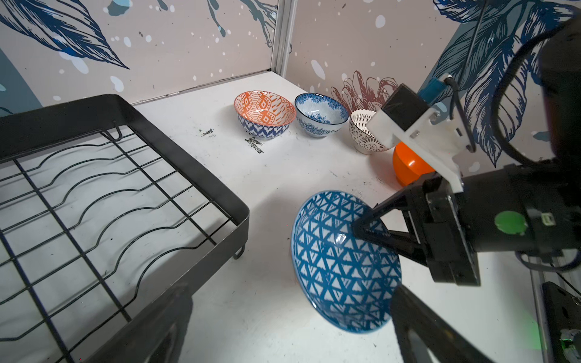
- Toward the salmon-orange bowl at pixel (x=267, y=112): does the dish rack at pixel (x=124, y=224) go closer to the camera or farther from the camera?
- farther
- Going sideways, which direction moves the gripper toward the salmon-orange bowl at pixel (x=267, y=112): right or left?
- left
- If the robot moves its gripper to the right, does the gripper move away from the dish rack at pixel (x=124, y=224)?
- yes
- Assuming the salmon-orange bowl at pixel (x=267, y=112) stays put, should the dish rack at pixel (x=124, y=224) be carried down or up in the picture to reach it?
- up
